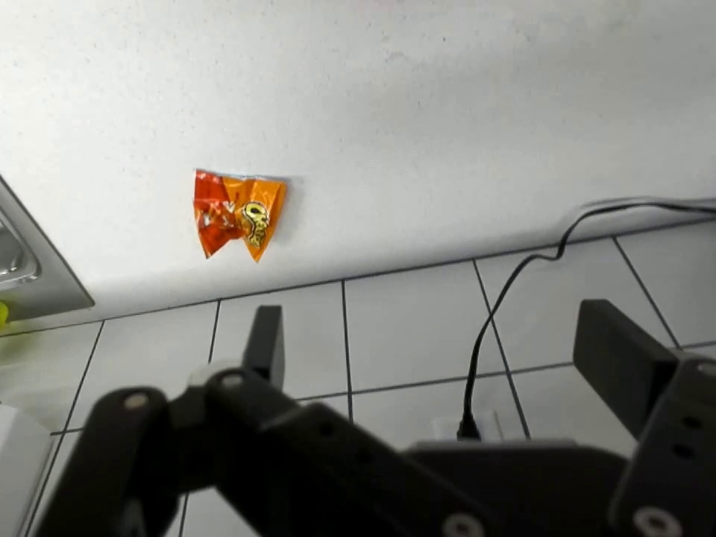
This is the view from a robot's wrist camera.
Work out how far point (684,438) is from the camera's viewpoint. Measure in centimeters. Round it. 9 centimeters
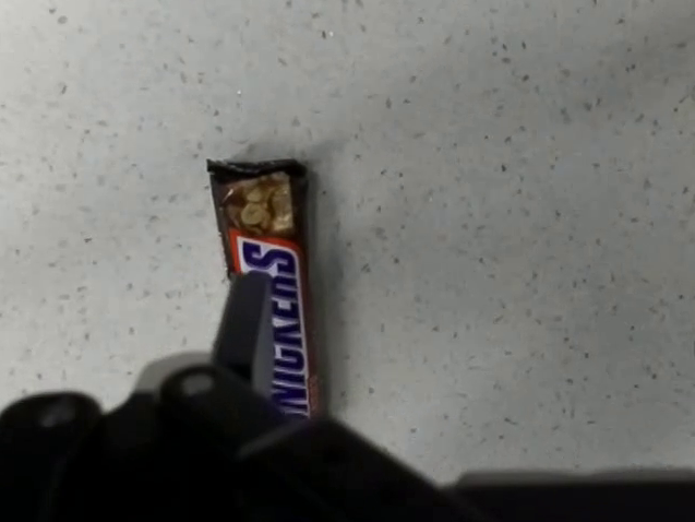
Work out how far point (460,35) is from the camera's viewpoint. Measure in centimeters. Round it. 29 centimeters
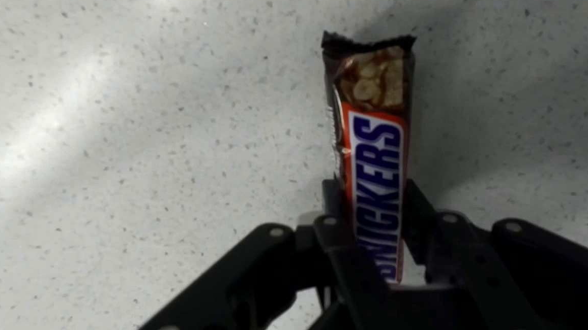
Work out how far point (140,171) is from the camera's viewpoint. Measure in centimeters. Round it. 19 centimeters
